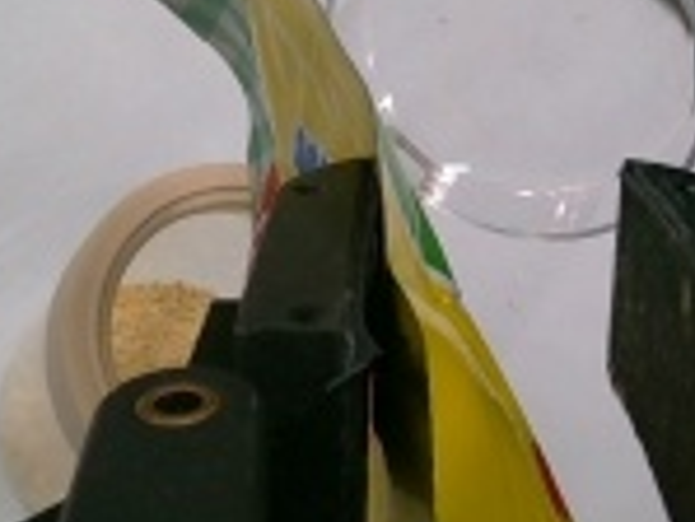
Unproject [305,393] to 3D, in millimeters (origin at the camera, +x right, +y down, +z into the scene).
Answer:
(-3, 10, 79)

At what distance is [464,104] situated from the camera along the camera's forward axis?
0.710 feet

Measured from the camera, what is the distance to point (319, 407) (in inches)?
3.11

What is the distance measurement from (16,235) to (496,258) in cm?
16.4

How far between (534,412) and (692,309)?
27.0cm

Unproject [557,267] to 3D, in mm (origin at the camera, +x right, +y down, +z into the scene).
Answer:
(78, 2, 373)

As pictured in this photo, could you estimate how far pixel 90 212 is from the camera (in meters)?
0.305

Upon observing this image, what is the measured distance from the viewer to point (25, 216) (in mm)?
297

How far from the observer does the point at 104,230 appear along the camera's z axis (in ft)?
0.684

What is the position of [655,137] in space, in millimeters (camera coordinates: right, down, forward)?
(60, -24, 195)

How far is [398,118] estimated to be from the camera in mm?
222

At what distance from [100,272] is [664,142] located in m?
0.114

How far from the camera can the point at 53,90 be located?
1.027 feet

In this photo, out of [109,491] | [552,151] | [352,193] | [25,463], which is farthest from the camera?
[25,463]

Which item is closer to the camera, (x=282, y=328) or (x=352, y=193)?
(x=282, y=328)

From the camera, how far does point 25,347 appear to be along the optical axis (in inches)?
11.23

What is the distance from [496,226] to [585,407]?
0.160 m

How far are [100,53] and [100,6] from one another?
1.7cm

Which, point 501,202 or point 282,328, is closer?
point 282,328

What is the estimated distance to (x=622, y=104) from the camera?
0.197m

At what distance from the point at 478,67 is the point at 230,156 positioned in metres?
0.136

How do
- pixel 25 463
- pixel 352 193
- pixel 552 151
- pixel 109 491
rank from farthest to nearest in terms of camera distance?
pixel 25 463 > pixel 552 151 > pixel 352 193 > pixel 109 491

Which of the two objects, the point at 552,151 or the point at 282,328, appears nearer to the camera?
the point at 282,328
